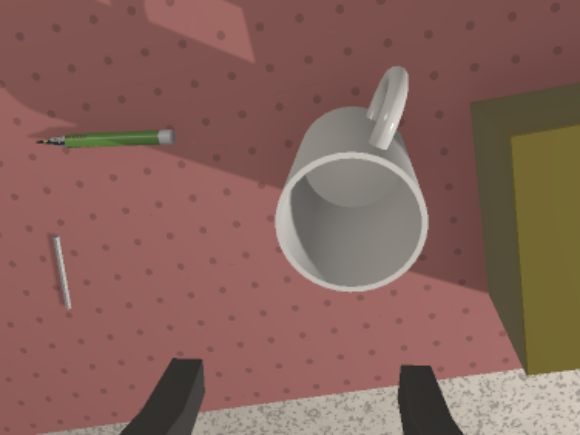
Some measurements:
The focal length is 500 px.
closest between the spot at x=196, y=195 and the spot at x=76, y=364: the spot at x=196, y=195
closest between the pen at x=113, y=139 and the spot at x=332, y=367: the pen at x=113, y=139
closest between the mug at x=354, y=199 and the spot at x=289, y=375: the mug at x=354, y=199
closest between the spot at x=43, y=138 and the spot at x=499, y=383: the spot at x=43, y=138
